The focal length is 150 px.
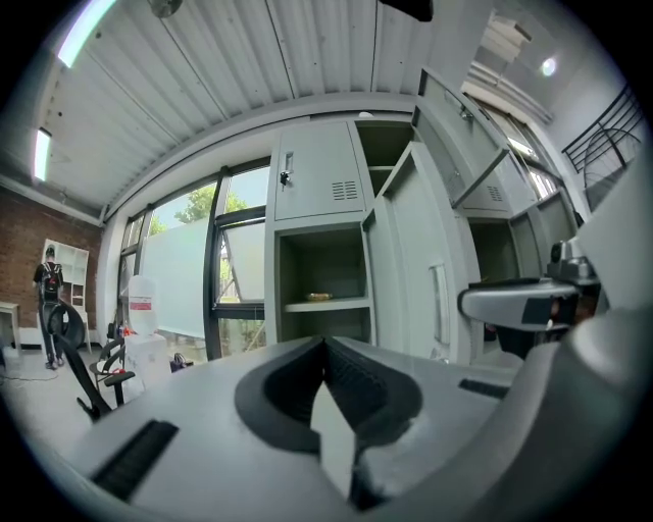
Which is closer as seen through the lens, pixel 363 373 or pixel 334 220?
pixel 363 373

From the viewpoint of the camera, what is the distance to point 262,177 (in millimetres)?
1430

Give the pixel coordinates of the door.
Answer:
(408, 256)

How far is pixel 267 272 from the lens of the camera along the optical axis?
15.47 inches

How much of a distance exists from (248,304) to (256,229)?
2.183 feet

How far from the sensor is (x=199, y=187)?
1474mm

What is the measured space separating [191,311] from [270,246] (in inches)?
60.88

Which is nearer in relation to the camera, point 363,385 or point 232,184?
point 363,385

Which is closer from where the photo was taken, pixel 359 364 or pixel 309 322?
pixel 359 364

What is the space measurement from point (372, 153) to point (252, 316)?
1305 millimetres

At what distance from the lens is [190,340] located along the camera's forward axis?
1.183 metres

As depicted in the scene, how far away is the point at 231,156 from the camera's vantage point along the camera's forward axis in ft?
4.224

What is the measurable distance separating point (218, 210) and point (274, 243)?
4.466 feet

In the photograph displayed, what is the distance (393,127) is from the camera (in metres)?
0.480

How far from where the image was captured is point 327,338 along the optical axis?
0.101 m

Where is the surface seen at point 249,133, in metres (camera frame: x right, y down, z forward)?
(-0.718, -1.216, 1.119)

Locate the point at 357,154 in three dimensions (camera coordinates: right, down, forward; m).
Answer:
(0.103, -0.349, 0.438)

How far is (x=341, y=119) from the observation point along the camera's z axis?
480mm
